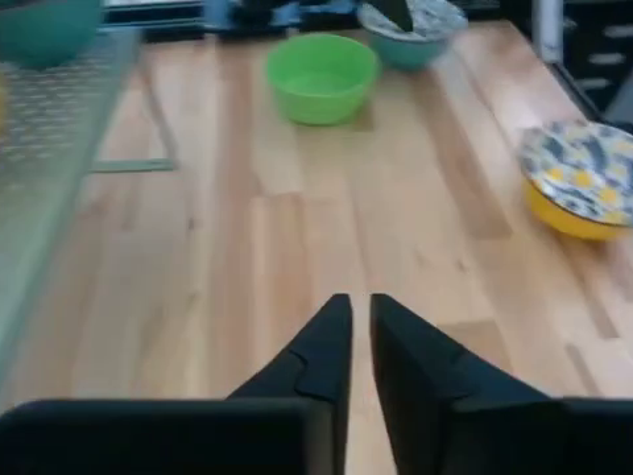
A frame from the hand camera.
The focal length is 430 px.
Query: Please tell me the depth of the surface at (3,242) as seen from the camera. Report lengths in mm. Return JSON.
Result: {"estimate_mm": 200}
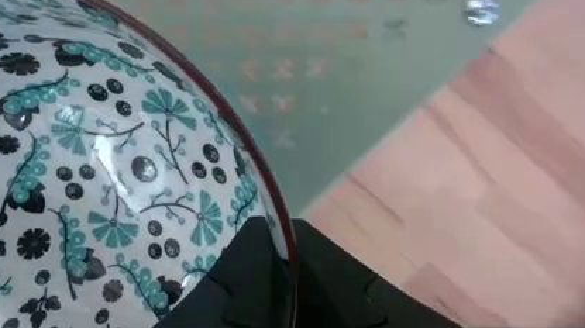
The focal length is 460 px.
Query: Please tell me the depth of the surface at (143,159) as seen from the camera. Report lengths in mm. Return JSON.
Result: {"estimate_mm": 151}
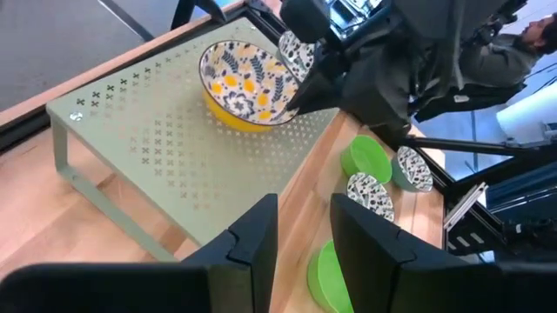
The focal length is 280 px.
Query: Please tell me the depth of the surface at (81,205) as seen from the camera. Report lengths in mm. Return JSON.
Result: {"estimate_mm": 336}
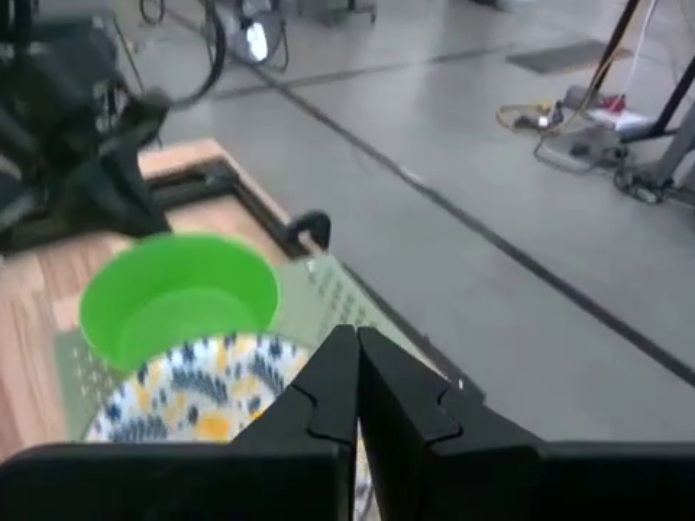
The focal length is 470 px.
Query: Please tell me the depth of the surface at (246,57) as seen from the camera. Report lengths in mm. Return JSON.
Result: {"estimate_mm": 3349}
